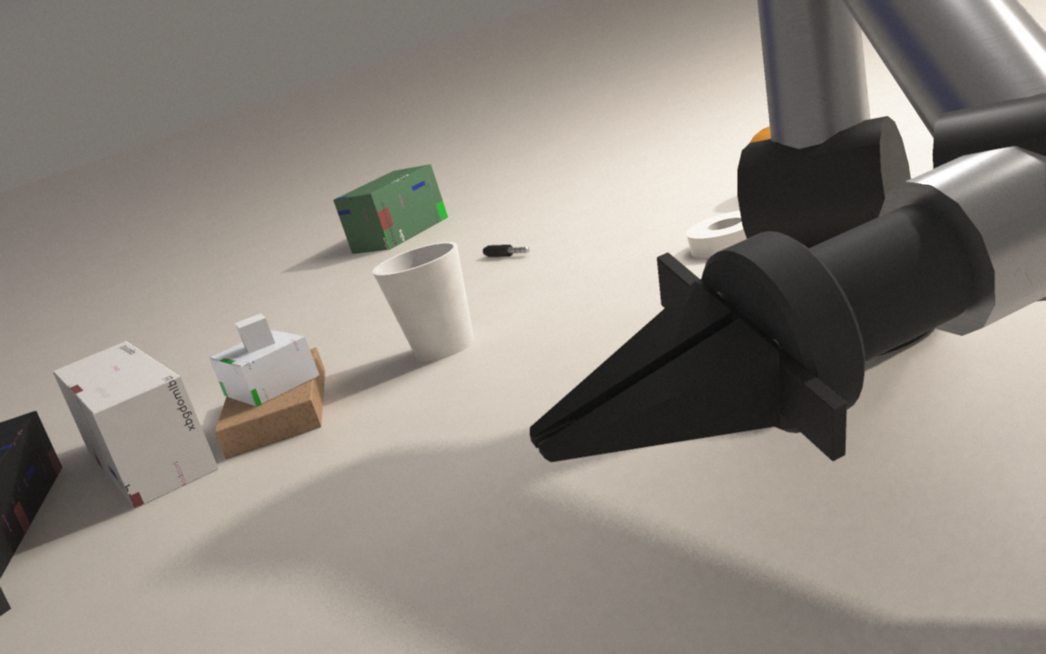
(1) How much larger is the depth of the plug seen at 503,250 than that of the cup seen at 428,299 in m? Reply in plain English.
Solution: 0.28 metres.
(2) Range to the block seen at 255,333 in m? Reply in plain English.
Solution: Its depth is about 0.94 metres.
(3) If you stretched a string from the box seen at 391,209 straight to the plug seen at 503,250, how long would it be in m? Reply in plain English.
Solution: Somewhere around 0.28 metres.
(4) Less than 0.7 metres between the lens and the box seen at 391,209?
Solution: No.
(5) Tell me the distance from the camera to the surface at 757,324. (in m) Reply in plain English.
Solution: The depth is 0.41 metres.
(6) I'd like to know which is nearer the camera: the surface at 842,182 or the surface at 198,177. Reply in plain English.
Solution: The surface at 842,182.
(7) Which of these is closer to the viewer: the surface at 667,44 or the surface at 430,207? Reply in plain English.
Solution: I'd say the surface at 430,207.
